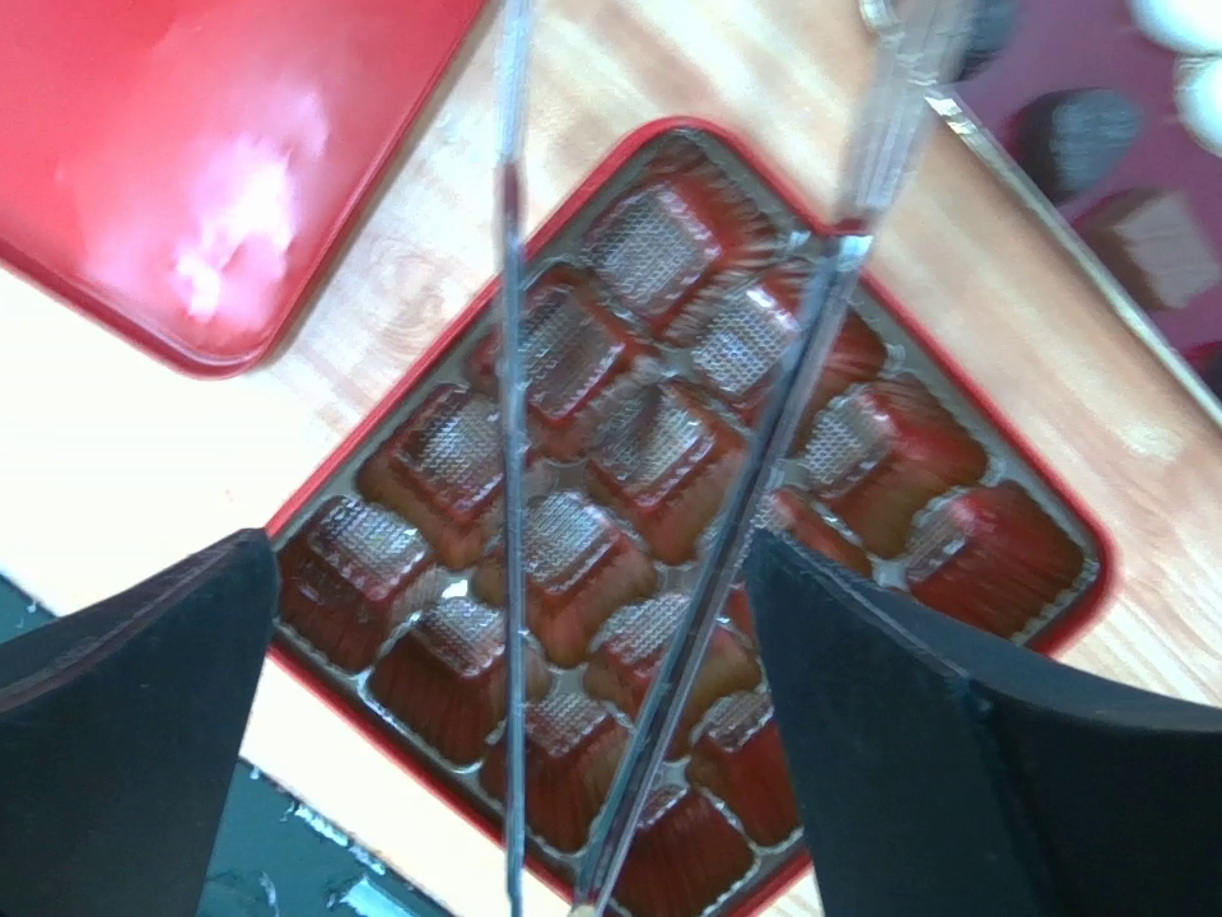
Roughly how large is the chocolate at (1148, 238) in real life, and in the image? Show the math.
Actual span: about 3.9 cm
Endpoints: (1118, 194), (1190, 301)
Span in the image = sqrt((1190 - 1118)^2 + (301 - 194)^2) = 129 px
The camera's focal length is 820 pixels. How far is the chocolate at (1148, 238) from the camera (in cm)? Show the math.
Distance = focal length * actual span / span in the image = 820 * 3.9 / 129 = 24.8 cm
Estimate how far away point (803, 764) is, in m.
0.122
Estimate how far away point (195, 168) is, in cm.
25.2
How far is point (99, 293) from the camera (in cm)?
26.1
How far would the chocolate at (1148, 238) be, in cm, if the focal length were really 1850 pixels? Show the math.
Distance = focal length * actual span / span in the image = 1850 * 3.9 / 129 = 55.9 cm
